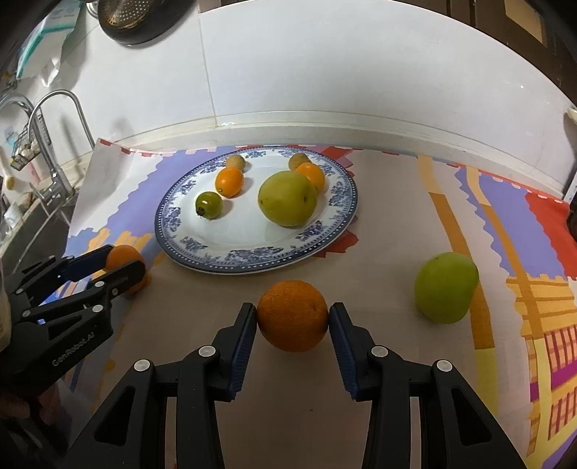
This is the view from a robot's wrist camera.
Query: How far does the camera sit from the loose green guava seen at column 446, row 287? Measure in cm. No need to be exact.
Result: Its depth is about 11 cm.
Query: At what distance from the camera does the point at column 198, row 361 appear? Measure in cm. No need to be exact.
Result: Approximately 7 cm.
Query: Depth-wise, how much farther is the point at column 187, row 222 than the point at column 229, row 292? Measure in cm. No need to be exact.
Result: Estimated 5 cm.
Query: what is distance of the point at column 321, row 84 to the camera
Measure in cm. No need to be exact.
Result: It's about 26 cm away.
